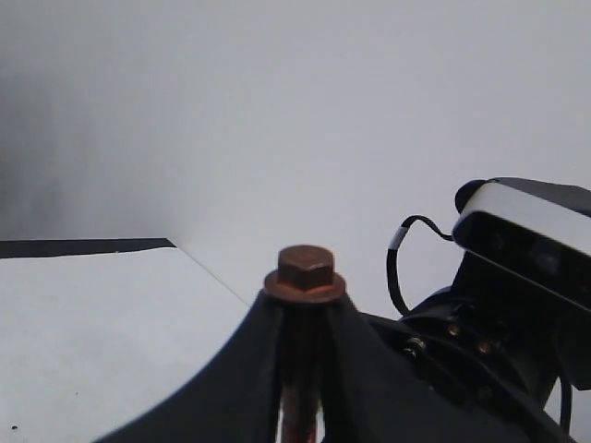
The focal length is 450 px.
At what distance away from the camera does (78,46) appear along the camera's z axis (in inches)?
35.23

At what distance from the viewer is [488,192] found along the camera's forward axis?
0.179 m

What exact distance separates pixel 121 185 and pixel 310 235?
399 millimetres

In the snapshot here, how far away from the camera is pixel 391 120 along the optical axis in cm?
65.8

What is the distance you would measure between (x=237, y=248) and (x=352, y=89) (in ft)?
1.086

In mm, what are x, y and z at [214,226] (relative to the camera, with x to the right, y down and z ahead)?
(-145, 44, 811)

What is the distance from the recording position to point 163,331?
61.1 centimetres

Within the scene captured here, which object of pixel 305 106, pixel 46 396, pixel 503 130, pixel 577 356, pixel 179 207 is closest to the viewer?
pixel 577 356

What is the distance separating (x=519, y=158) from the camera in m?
0.591

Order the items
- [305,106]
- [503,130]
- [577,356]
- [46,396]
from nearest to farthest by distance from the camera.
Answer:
[577,356] < [46,396] < [503,130] < [305,106]

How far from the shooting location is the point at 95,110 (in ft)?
2.929

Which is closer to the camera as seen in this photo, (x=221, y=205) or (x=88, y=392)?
(x=88, y=392)

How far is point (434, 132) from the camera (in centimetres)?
63.3

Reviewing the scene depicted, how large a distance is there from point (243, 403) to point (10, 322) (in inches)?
20.28

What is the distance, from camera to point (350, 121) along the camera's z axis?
686 mm

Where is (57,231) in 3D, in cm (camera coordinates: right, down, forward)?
(-49.2, 6.1, 95.0)

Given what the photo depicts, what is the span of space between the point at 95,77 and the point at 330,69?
48.2 cm

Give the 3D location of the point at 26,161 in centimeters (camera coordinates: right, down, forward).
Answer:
(-56.7, -8.4, 96.7)

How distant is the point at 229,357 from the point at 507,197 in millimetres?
134

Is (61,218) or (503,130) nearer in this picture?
(503,130)

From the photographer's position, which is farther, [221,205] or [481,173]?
[221,205]

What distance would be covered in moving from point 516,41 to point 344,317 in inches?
23.41

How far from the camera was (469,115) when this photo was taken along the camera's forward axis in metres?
0.610
